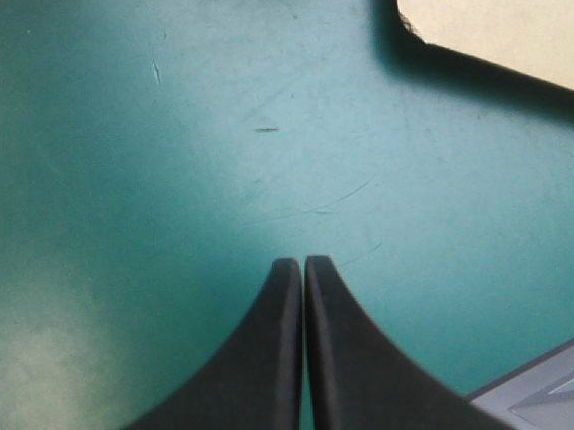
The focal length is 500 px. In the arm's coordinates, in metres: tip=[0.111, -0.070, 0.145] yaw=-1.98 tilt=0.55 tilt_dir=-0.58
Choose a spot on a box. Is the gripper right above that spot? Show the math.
Box: pixel (514, 7)
Going straight down, the gripper lands at: (283, 278)
Gap right in the picture ≈ 0.106 m
Gap up in the picture ≈ 0.116 m
Picture right, in the arm's axes = (cos(yaw), sin(yaw)) = (cos(-1.98), sin(-1.98)) = (-0.398, -0.917)
Picture up, in the arm's axes = (-sin(yaw), cos(yaw)) = (0.917, -0.398)
Move = gap right × picture right + gap up × picture up = 0.106 × (-0.398, -0.917) + 0.116 × (0.917, -0.398) = (0.064, -0.143) m
Target = tip + move = (0.111, -0.070) + (0.064, -0.143) = (0.175, -0.213) m
Distance to move = √(0.064² + (-0.143)²) = 0.157 m
Lined up (within 0.02 m)? 0.157 ≥ 0.02, so no
